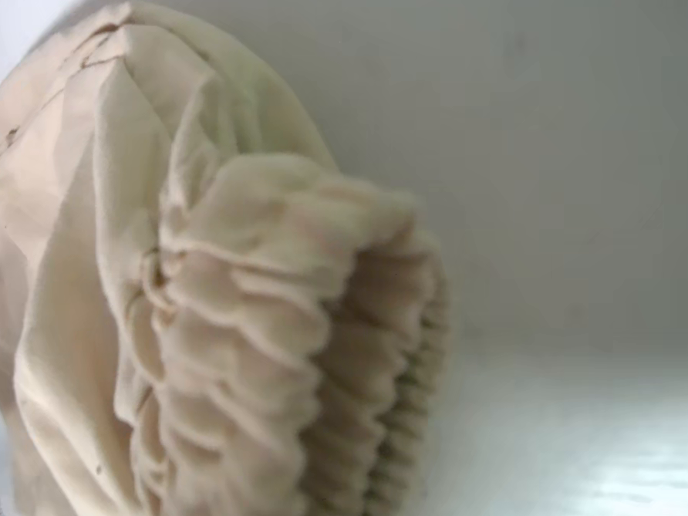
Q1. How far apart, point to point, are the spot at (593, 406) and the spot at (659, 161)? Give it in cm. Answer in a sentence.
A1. As the crow flies, the spot at (593, 406) to the spot at (659, 161) is 5 centimeters.

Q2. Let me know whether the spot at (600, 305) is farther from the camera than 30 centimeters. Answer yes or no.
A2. no

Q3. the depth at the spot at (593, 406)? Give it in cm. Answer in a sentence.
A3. The distance from the camera to the spot at (593, 406) comes out to 13 centimeters.

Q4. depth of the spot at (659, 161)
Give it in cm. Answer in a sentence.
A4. The distance between the lens and the spot at (659, 161) is 11 centimeters.

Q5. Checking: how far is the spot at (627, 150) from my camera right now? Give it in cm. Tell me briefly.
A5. The depth of the spot at (627, 150) is 11 centimeters.

